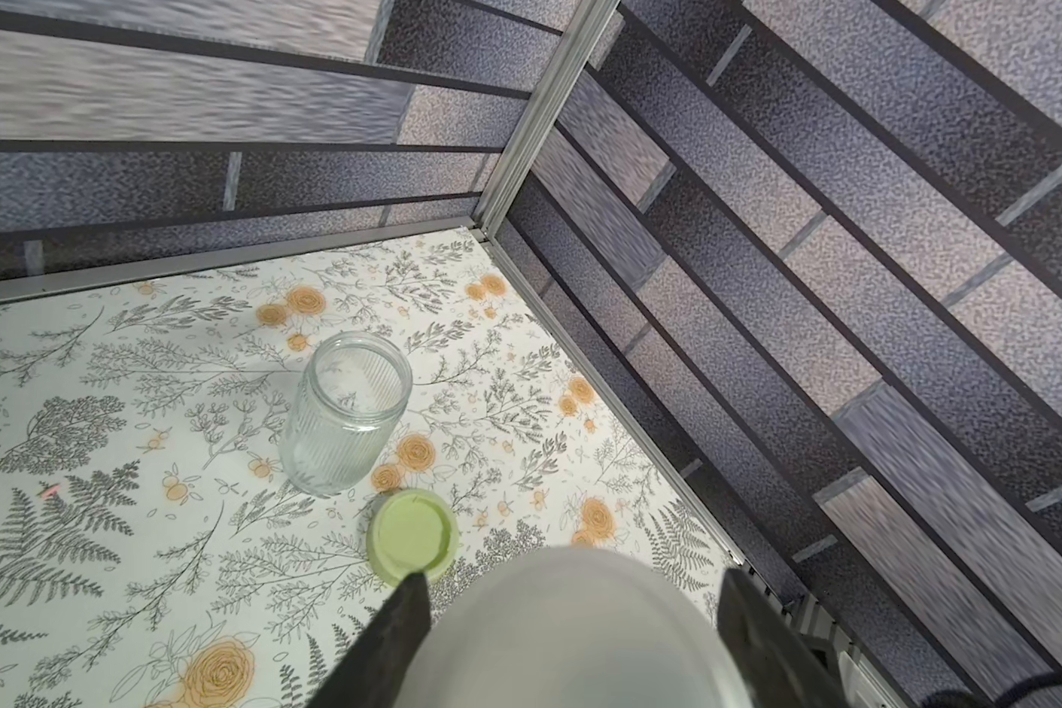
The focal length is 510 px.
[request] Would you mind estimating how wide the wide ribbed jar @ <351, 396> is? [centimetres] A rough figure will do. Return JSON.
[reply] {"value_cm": 7}
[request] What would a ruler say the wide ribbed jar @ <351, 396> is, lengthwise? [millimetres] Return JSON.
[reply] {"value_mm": 134}
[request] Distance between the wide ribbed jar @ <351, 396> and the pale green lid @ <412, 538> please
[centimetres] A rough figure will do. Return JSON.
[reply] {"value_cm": 16}
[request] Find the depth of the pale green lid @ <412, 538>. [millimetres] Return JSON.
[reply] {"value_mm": 455}
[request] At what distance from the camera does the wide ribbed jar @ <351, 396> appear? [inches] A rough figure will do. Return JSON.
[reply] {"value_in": 15}
